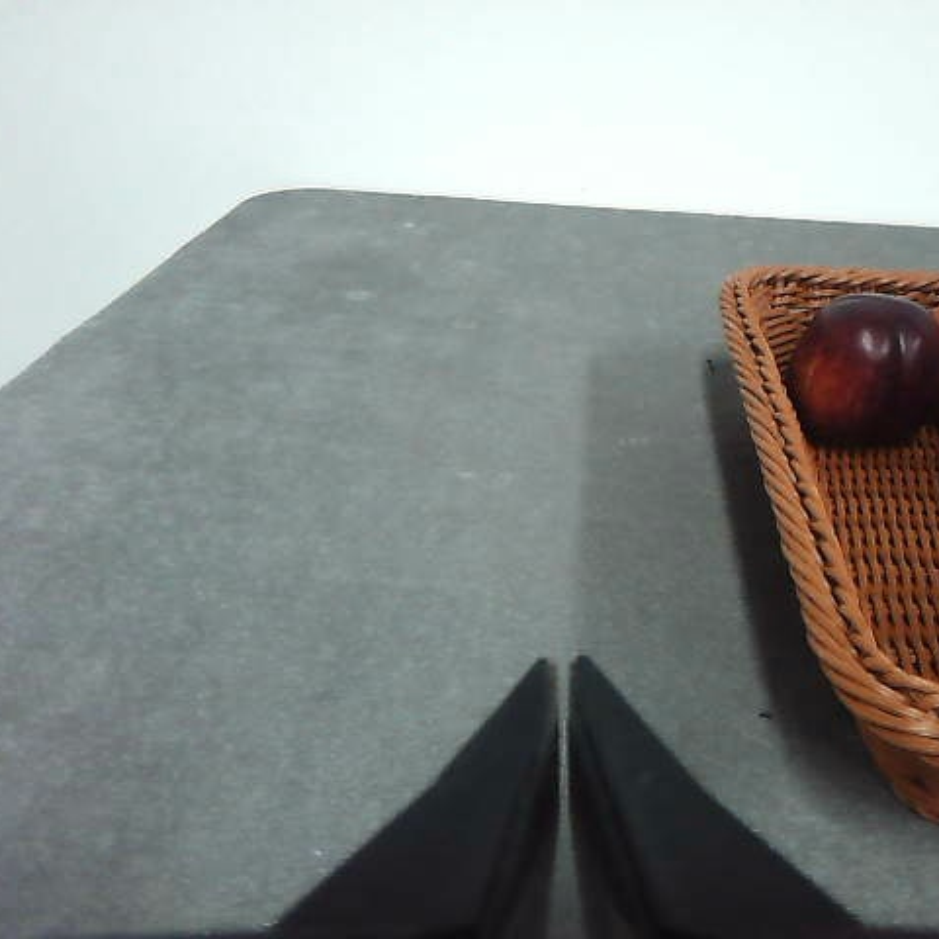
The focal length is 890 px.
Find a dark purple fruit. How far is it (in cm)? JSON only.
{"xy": [869, 357], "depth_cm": 35.8}
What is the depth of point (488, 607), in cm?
30.6
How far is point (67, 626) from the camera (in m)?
0.290
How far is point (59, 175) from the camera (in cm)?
70.8
